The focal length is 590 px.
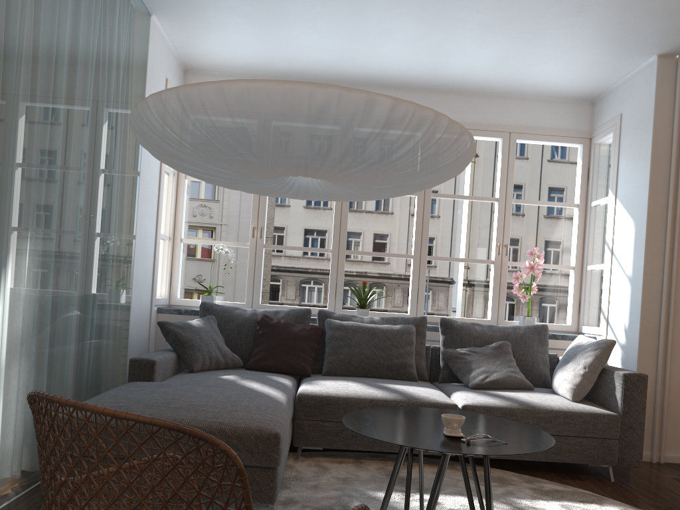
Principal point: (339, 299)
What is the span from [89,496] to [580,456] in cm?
299

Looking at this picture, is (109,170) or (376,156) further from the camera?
(109,170)

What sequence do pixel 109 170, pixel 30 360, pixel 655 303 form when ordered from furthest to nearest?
1. pixel 655 303
2. pixel 109 170
3. pixel 30 360

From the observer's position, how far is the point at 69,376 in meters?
3.04

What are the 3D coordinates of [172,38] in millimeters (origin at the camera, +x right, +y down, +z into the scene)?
(-1228, -1907, 4302)

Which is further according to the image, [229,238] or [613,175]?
[229,238]

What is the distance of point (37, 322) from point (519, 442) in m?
2.14

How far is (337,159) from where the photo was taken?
2.13 m

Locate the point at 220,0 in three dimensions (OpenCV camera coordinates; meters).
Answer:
(-0.75, -1.88, 3.69)

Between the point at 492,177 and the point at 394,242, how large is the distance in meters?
11.3

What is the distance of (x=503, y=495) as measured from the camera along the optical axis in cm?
302

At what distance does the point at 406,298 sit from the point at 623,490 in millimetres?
55216

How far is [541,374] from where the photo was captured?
13.8ft

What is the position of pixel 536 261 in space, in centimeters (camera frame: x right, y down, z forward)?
(161, -31, 481)

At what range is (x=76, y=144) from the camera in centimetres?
293

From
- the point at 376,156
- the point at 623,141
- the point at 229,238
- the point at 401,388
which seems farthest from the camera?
the point at 229,238

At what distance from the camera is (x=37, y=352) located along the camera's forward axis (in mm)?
2676

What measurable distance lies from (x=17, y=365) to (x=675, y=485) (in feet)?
11.8

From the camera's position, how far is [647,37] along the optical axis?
3794 millimetres

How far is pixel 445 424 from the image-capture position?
2.26 m

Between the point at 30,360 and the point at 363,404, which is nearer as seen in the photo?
the point at 30,360

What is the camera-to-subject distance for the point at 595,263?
2827 cm

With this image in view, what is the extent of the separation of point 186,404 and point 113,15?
223cm
